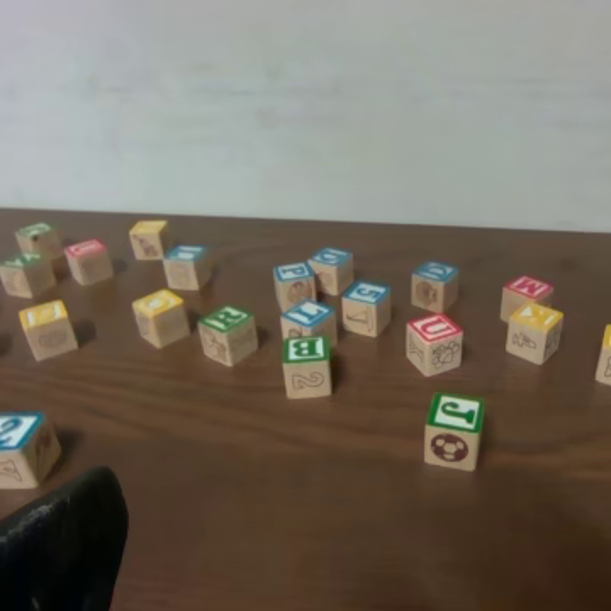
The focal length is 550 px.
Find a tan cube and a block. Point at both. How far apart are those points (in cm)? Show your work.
Tan cube: pixel (158, 308), depth ~ 41.5 cm
Block: pixel (455, 416), depth ~ 31.3 cm
Gap across the image ~ 22.0 cm
Depth gap = 41.5 - 31.3 = 10.2 cm
Distance = sqrt(gap across the image**2 + depth gap**2) = sqrt(22.0**2 + 10.2**2) = 24.2 cm
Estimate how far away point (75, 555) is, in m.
0.079
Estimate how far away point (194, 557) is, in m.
0.271
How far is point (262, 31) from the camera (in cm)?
54.3
